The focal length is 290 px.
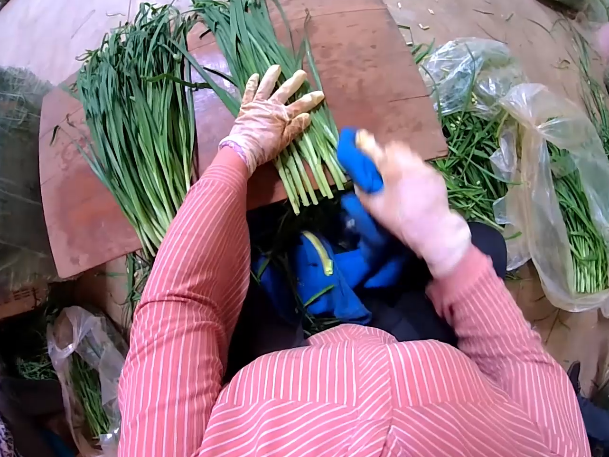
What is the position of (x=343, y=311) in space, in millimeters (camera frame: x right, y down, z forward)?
(71, 155, 528)

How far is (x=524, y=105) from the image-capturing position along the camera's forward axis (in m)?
0.430

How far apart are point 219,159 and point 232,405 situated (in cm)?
28.2

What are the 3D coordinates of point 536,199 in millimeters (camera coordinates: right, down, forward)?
(575, -78, 553)

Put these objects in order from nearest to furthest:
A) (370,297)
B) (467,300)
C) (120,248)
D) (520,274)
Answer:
(467,300) < (120,248) < (370,297) < (520,274)

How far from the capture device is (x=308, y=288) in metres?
0.532

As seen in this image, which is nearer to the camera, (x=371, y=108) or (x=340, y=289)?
(x=371, y=108)

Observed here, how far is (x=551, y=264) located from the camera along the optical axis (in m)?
0.553

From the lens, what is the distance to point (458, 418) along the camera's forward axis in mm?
156

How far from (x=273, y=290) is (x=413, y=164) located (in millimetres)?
369

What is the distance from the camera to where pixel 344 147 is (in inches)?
13.41

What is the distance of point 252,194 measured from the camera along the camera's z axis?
0.445 meters

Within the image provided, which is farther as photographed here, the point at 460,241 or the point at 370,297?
the point at 370,297

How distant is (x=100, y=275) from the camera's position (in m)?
0.778

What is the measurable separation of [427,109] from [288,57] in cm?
24.8

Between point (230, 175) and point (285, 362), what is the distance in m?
0.220

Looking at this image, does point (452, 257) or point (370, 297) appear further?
point (370, 297)

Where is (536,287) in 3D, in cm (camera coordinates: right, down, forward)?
(82.7, 20.5, 78.0)

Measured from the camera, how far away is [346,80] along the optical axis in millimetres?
438

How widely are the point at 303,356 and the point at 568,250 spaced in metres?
0.736

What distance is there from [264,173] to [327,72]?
19.9cm

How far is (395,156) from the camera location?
30.4cm

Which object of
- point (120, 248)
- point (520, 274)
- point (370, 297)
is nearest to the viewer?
point (120, 248)
